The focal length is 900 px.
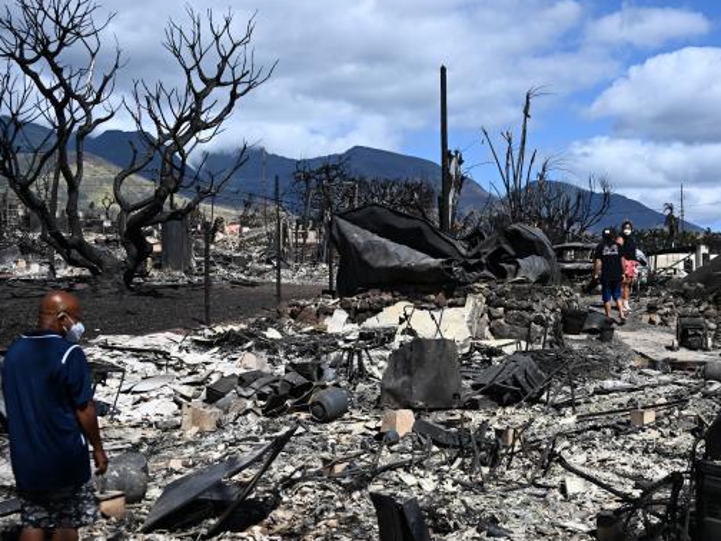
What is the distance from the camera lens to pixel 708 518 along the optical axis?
153 inches

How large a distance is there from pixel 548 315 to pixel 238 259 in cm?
1716

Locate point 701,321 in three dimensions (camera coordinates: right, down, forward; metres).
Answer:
(4.89, 0.72, 12.35)

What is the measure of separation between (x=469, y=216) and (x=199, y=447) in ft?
80.2

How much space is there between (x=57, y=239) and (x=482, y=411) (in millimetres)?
13144

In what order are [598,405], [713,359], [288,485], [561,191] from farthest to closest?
[561,191], [713,359], [598,405], [288,485]

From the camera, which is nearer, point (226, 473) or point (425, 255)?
point (226, 473)

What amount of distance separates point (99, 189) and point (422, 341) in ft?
259

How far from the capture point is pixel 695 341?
1238 cm

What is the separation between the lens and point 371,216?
16.3 meters

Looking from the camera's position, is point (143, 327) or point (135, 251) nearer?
point (143, 327)

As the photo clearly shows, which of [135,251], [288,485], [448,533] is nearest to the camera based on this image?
[448,533]

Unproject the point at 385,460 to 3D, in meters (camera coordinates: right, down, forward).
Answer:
(0.20, 1.45, 6.87)

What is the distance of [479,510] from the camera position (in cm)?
563

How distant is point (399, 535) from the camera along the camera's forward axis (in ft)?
15.1

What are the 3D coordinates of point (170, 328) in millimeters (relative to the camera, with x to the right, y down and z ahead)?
(-2657, 857, 13586)

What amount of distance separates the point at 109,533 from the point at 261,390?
364 cm

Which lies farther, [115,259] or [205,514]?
[115,259]

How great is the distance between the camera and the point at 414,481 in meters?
6.28

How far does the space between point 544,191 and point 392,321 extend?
17.2 m

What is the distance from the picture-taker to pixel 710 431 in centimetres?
635

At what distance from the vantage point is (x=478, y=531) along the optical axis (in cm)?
524

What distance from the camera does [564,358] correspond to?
10.1 m
